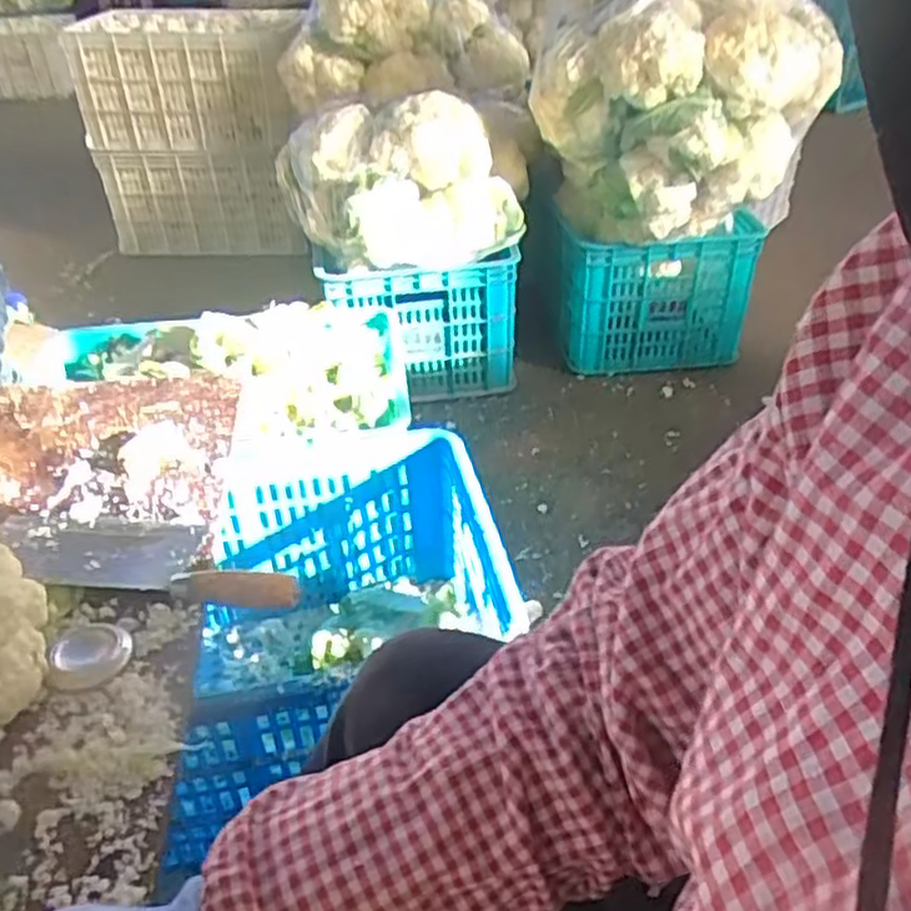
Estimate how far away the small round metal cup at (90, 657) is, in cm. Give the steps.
Edge pixels: (47, 656), (131, 656)
Actual span ≈ 6.2 cm
Span in the image = 131 - 47 = 84 px
Focal length ≈ 810 px
Depth = focal length * actual span / span in the image = 810 * 6.2 / 84 = 59.8 cm
